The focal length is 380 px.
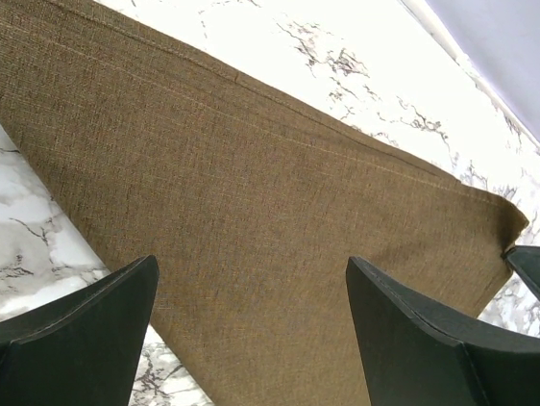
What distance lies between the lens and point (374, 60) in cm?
32.7

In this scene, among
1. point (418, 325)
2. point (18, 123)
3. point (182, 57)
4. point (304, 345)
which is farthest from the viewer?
point (304, 345)

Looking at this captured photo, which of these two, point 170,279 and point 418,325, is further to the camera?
point 170,279

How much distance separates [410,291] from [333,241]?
0.205 metres

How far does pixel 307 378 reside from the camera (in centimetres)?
31.7

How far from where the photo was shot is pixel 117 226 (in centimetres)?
21.7

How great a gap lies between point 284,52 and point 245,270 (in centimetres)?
15.8

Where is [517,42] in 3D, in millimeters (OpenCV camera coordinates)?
(248, -160, 383)

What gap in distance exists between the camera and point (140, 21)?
0.211m

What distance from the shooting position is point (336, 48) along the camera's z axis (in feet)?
0.982

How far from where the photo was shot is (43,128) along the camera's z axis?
0.189 m

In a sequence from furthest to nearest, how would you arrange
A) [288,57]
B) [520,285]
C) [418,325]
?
[520,285]
[288,57]
[418,325]

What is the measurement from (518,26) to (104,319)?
16.86 inches

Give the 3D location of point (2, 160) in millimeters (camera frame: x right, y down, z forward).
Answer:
(-130, -21, 181)

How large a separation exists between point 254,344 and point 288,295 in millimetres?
46

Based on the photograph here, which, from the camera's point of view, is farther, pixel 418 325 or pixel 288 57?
pixel 288 57

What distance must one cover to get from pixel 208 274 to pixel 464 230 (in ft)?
0.731

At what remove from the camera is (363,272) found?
12.7 cm

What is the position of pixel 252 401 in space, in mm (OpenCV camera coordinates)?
(-14, 157, 290)

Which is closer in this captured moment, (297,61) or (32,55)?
(32,55)

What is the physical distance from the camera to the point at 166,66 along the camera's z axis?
22.3 cm

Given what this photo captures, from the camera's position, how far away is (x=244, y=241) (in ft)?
0.872

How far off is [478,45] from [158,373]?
43.8 centimetres
